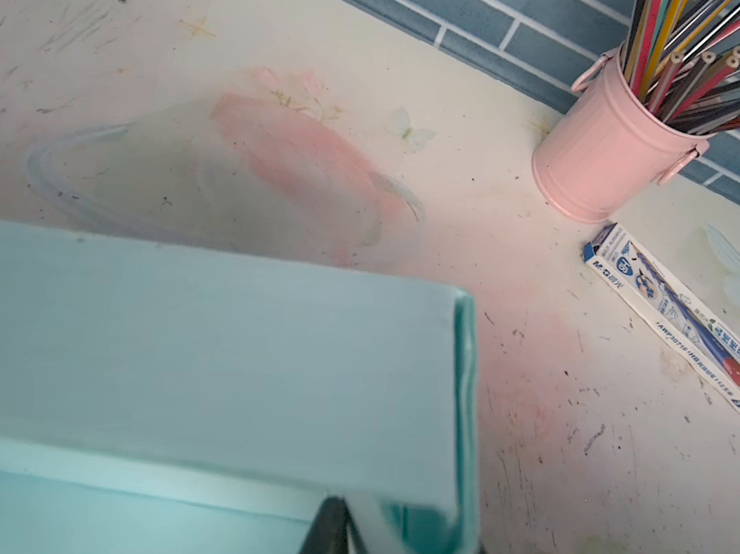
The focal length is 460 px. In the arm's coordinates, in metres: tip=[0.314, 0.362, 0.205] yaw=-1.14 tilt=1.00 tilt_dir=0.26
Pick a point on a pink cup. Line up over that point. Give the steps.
Pink cup: pixel (608, 148)
Going straight down, the gripper lands at: (292, 527)
Error right in the image ≈ 0.216 m
Error up in the image ≈ 0.240 m
Image right, in the arm's axes = (cos(yaw), sin(yaw)) = (cos(-1.14), sin(-1.14)) = (0.418, -0.909)
Image up, in the arm's axes = (-sin(yaw), cos(yaw)) = (0.909, 0.418)
Move = error right × image right + error up × image up = 0.216 × (0.418, -0.909) + 0.240 × (0.909, 0.418) = (0.308, -0.096) m
Goal = tip + move = (0.314, 0.362) + (0.308, -0.096) = (0.622, 0.266) m
Length of the move = √(0.308² + (-0.096)²) = 0.323 m
Lined up before the move (within 0.02 m)? 0.323 ≥ 0.02, so no
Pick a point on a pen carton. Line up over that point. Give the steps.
Pen carton: pixel (699, 336)
Going straight down, the gripper lands at: (292, 527)
Error right in the image ≈ 0.325 m
Error up in the image ≈ 0.129 m
Image right, in the arm's axes = (cos(yaw), sin(yaw)) = (cos(-1.14), sin(-1.14)) = (0.418, -0.909)
Image up, in the arm's axes = (-sin(yaw), cos(yaw)) = (0.909, 0.418)
Move = error right × image right + error up × image up = 0.325 × (0.418, -0.909) + 0.129 × (0.909, 0.418) = (0.253, -0.242) m
Goal = tip + move = (0.314, 0.362) + (0.253, -0.242) = (0.567, 0.120) m
Length of the move = √(0.253² + (-0.242)²) = 0.350 m
Lined up before the move (within 0.02 m)? 0.350 ≥ 0.02, so no
